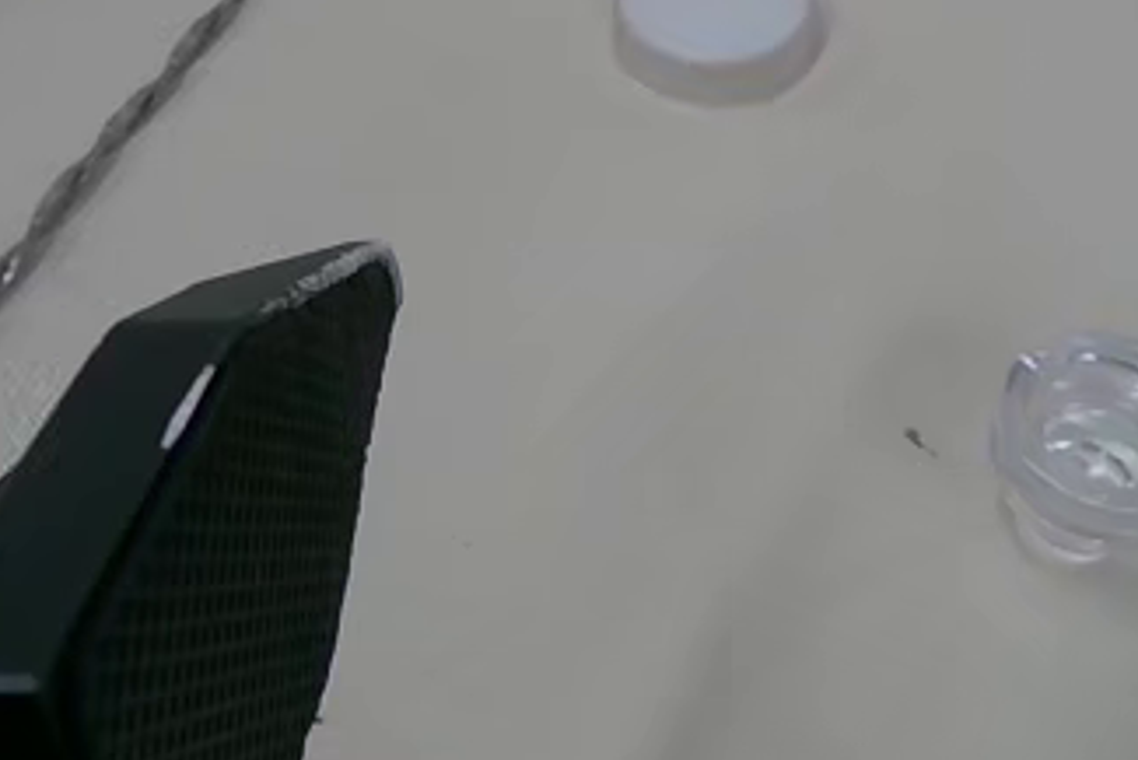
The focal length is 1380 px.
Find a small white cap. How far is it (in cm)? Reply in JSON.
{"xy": [719, 19], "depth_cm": 25.3}
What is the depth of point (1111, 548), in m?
0.19
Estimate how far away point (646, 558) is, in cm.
18.6
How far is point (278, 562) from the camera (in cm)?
7.7
